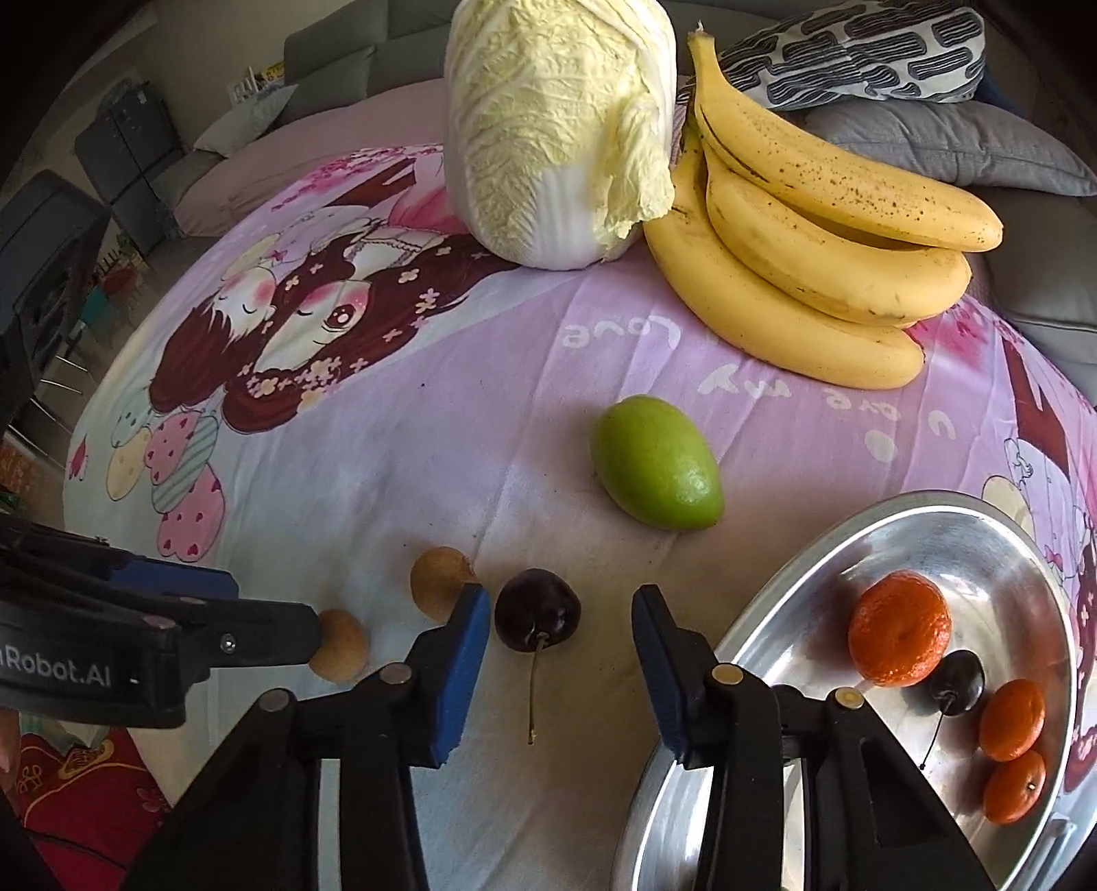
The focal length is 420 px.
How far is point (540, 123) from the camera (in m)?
0.115
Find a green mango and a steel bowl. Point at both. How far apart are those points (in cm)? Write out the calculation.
Green mango: at (657, 465), depth ≈ 13.2 cm
Steel bowl: at (809, 626), depth ≈ 12.2 cm
Offset across the image ≈ 8.0 cm
Depth offset = 13.2 - 12.2 = 1.0 cm
Total distance = sqrt(offset across the image^2 + depth offset^2) = sqrt(8.0^2 + 1.0^2) = 8.1 cm
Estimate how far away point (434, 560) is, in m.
0.137
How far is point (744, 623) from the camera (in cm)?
10.4
